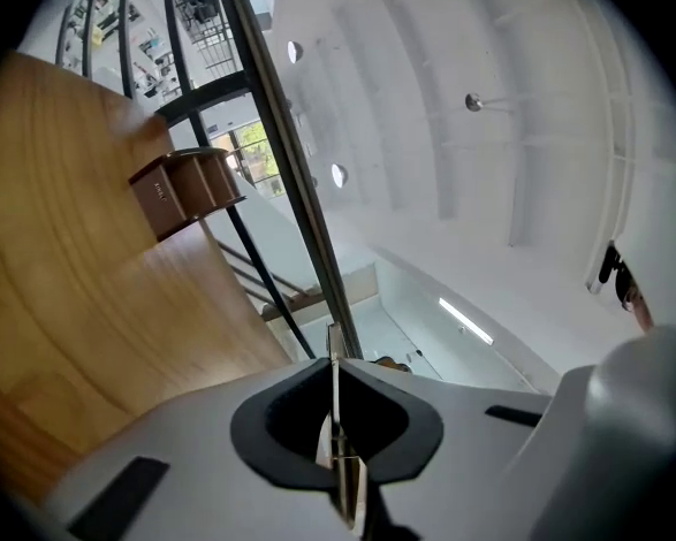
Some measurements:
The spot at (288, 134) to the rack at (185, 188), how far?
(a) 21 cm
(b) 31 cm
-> (b) 31 cm
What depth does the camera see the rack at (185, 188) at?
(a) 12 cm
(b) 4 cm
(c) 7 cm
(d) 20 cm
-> (d) 20 cm
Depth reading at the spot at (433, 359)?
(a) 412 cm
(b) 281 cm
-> (b) 281 cm
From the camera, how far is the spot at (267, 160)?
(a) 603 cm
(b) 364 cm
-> (a) 603 cm
